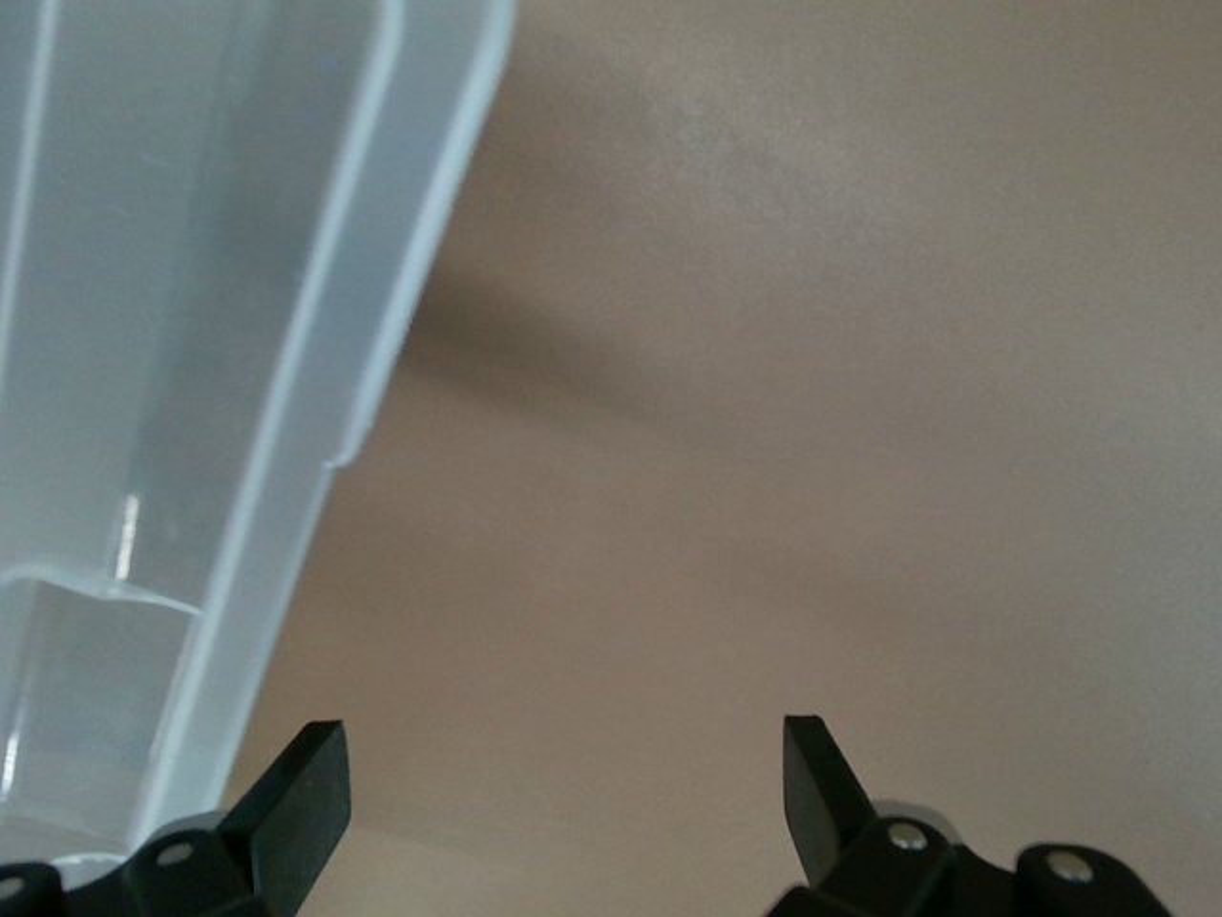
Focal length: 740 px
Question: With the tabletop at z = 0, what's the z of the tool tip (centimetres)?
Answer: 17.6cm

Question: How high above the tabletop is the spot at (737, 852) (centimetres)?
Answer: 0.0cm

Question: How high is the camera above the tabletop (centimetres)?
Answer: 30.0cm

